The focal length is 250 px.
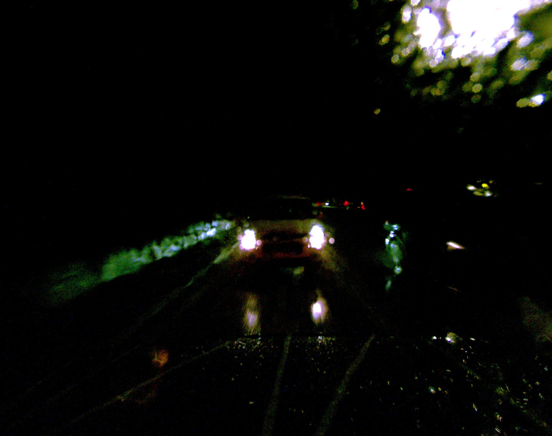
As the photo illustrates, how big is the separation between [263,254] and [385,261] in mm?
2705

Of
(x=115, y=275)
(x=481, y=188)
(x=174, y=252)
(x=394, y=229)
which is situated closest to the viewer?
(x=115, y=275)

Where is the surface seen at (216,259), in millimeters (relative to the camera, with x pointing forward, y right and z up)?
(7235, -1692, -1177)

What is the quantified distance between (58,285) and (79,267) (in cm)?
45

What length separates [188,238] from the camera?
7801 mm

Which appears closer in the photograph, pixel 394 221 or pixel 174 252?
pixel 394 221

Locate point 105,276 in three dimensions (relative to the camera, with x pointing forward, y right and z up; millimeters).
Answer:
(4213, -2743, -942)

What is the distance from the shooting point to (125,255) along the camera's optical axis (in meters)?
4.82

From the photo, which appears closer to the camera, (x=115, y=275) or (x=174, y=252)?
(x=115, y=275)

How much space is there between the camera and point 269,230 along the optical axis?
5378 millimetres

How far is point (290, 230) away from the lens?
537cm

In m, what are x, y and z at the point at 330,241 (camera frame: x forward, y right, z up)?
(10.43, 2.31, -0.97)

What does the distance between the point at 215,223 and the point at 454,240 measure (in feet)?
29.1

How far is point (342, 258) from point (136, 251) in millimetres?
5164

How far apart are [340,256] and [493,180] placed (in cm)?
766

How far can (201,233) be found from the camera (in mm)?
8462

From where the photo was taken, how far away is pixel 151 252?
5.49 m

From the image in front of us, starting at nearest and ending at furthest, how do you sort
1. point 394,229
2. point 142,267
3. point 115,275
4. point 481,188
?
point 115,275 → point 394,229 → point 142,267 → point 481,188

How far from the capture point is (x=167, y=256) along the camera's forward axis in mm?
6290

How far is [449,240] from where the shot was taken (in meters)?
2.91

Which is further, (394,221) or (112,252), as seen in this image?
(394,221)

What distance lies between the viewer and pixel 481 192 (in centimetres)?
6701

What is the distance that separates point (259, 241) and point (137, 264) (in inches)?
95.8
